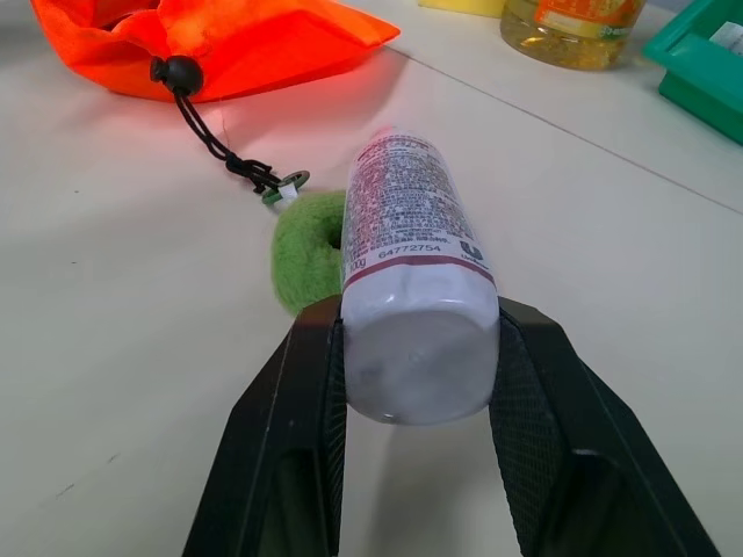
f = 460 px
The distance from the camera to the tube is 3.5 inches.
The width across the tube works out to 1.1 inches.
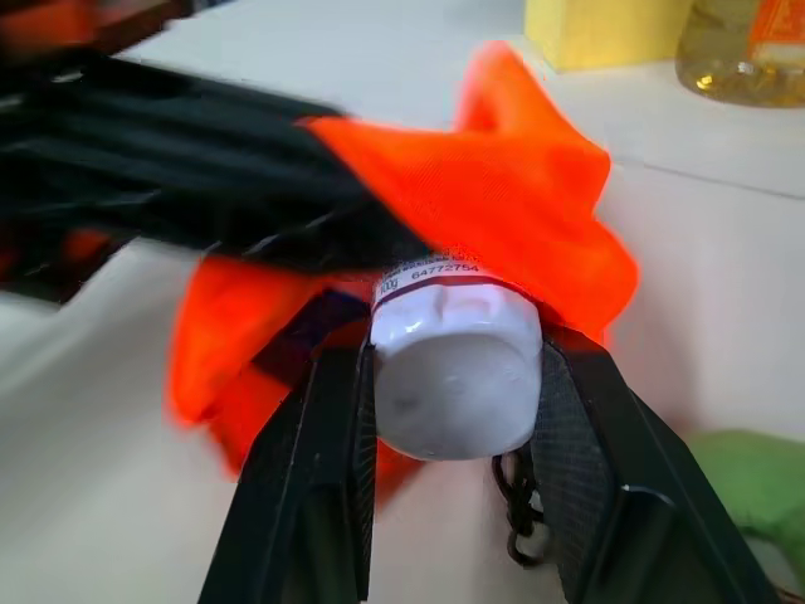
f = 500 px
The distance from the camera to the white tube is 3.1 inches.
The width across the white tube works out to 1.0 inches.
